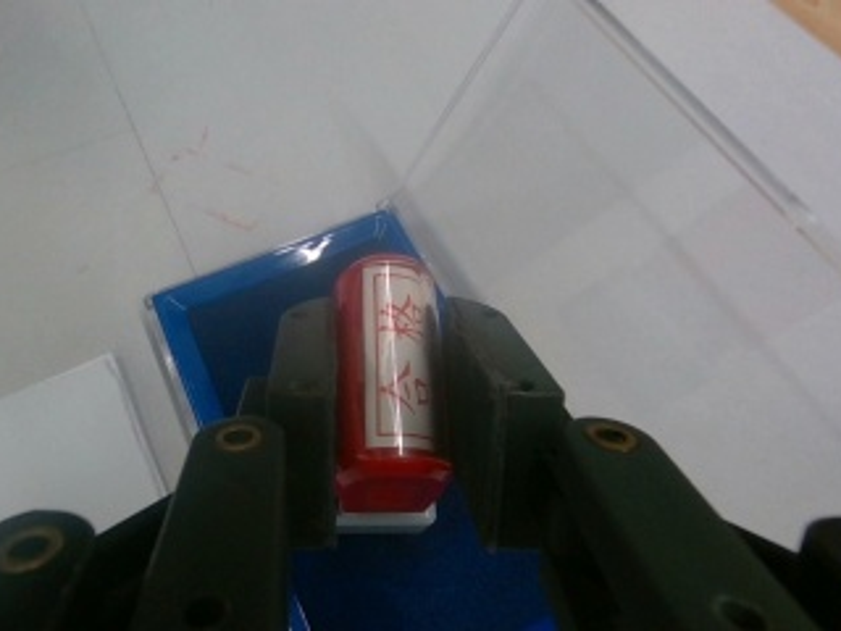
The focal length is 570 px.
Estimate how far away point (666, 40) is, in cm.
26.0
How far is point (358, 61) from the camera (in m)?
0.244
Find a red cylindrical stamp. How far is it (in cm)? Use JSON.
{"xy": [395, 471], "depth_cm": 8.5}
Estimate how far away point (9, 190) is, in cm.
20.9
